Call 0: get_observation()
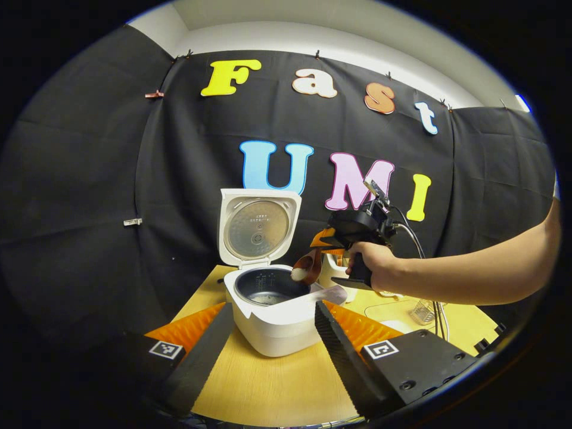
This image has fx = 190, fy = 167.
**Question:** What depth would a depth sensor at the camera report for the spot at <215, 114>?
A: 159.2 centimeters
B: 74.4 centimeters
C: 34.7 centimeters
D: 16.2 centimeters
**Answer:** B

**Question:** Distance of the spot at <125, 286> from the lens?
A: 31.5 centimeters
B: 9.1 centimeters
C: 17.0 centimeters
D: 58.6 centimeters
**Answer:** D

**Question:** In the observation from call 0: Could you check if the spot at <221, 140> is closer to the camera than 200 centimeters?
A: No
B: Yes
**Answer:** B

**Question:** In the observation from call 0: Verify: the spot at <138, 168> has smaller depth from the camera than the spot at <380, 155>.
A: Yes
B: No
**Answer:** A

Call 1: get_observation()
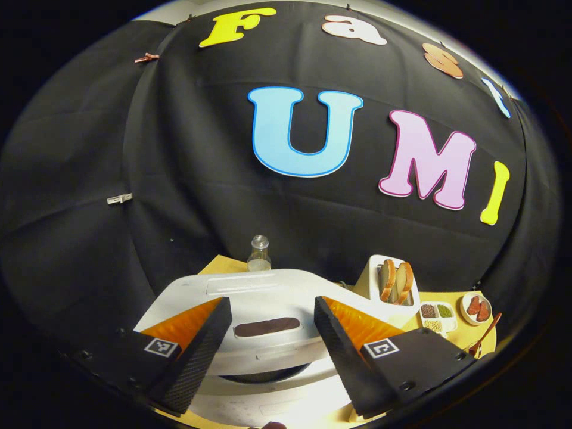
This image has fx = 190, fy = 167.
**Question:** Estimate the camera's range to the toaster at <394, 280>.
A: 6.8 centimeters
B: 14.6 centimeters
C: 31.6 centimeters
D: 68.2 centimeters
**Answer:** C

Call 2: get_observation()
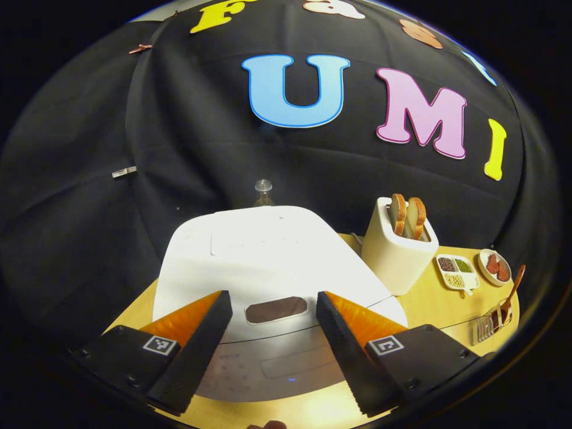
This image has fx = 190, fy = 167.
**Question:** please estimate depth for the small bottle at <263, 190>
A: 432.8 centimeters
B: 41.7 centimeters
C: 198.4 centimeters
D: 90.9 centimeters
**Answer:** B

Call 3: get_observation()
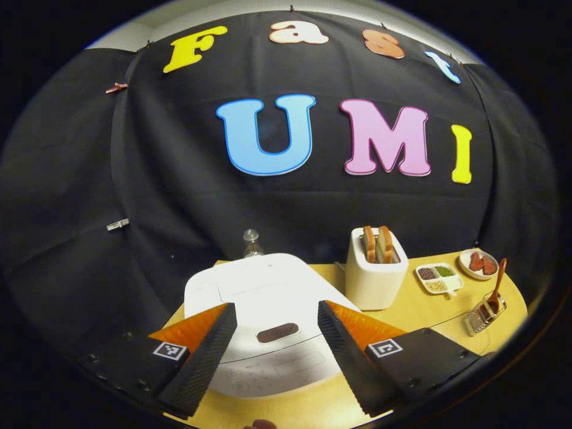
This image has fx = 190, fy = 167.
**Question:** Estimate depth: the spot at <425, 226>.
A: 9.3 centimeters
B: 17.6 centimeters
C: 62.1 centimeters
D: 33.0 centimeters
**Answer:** C

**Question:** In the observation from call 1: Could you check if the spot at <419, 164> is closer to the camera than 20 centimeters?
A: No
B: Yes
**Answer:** A

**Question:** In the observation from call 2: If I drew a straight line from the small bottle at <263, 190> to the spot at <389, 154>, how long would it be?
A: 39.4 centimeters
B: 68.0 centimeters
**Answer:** A

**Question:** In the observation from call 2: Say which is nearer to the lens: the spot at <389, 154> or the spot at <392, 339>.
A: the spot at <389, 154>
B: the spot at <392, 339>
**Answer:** B

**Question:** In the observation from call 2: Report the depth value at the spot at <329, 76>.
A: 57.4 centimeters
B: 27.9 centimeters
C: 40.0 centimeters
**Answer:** C

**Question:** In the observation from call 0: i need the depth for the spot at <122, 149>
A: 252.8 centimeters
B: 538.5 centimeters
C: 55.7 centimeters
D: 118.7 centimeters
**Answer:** C

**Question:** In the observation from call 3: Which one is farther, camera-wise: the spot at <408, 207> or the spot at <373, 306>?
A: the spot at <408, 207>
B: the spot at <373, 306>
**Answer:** A

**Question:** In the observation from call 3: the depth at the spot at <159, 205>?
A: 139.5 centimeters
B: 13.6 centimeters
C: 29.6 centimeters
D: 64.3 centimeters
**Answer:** D

